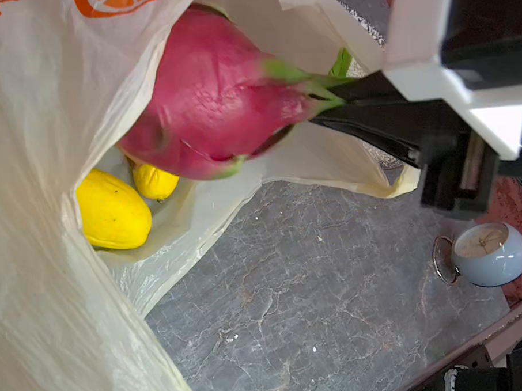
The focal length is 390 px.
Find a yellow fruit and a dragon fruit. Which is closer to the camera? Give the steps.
Yellow fruit: at (116, 216), depth: about 30.2 cm
Dragon fruit: at (231, 97), depth: about 19.6 cm
Depths: 19.6 < 30.2
Closer to the camera: dragon fruit
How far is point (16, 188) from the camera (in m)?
0.152
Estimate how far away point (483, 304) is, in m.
0.614
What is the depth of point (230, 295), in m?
0.389
